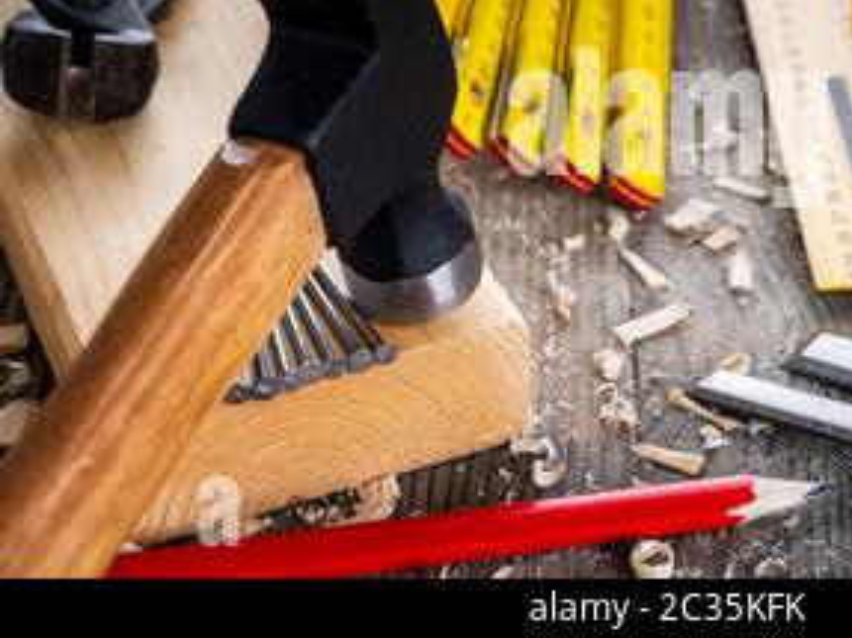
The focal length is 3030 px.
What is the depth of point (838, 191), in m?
0.864
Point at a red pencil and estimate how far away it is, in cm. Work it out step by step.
Pixel: (479, 532)
Edges: (111, 574), (811, 491)
Apparent size = √((811 - 111)² + (574 - 491)²) = 705 px
True size ≈ 17.3 cm
Distance = focal length · true size / apparent size = 3030 · 17.3 / 705 = 74.4 cm
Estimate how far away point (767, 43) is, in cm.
93.6
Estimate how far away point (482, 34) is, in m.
0.889
